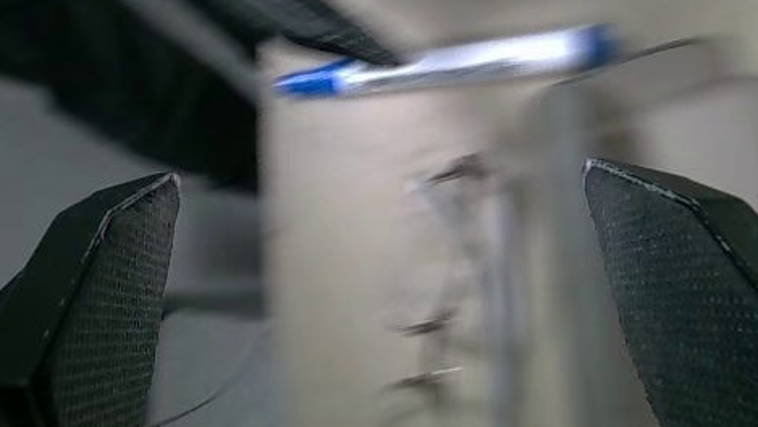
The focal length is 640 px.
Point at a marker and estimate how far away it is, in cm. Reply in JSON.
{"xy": [564, 50], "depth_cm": 21.6}
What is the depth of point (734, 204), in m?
0.076
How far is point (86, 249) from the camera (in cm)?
7.0
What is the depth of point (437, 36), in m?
0.247
